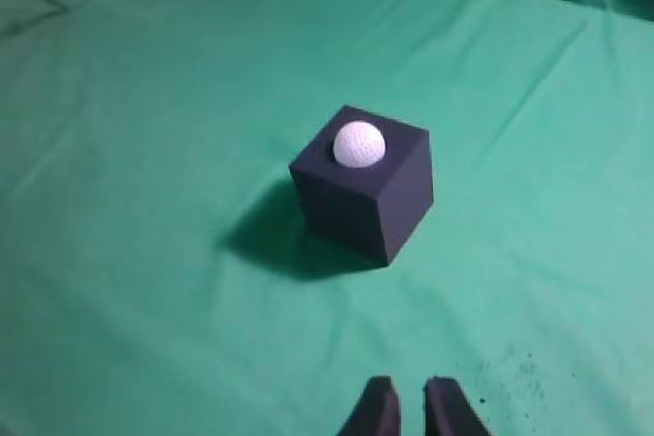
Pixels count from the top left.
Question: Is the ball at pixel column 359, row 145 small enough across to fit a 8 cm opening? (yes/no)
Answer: Yes.

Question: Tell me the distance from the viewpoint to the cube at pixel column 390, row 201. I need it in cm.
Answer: 46.7 cm.

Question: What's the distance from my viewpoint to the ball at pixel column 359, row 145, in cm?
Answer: 46.5 cm.

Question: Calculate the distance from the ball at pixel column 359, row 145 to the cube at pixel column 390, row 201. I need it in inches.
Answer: 1.9 in.

